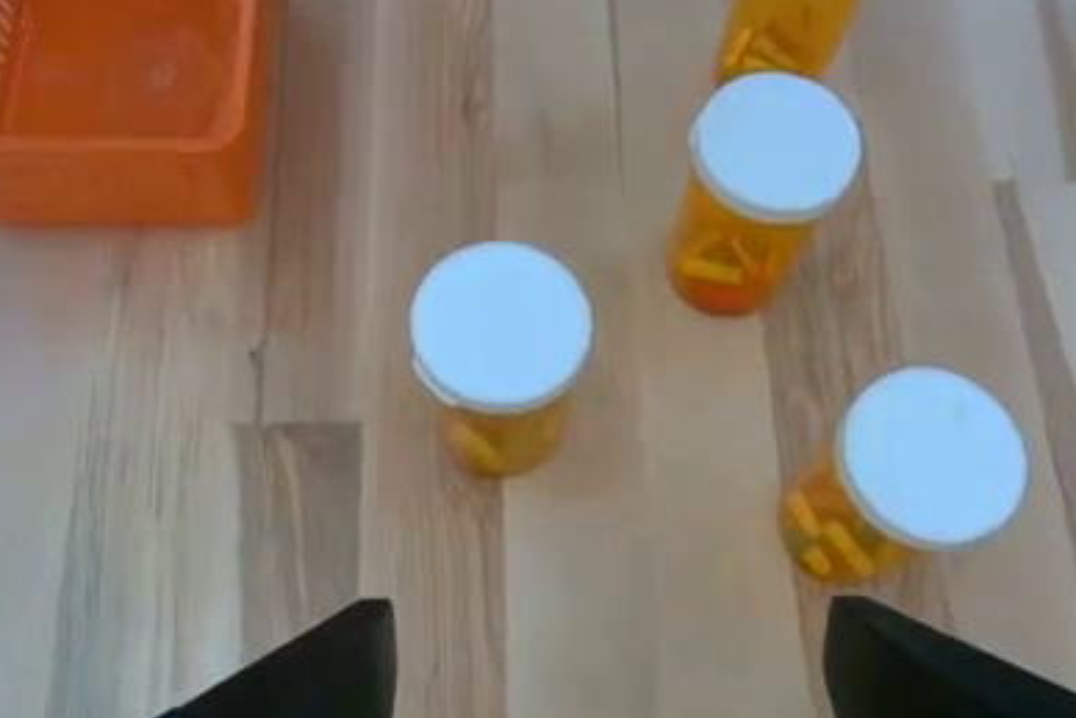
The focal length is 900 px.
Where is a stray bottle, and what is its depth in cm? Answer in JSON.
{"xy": [775, 128], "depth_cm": 24.3}
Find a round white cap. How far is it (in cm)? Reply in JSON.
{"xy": [930, 450], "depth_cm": 21.5}
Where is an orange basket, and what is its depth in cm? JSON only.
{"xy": [54, 90], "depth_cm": 31.3}
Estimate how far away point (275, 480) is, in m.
0.275
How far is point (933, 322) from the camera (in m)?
0.301
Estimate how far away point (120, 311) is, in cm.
29.1
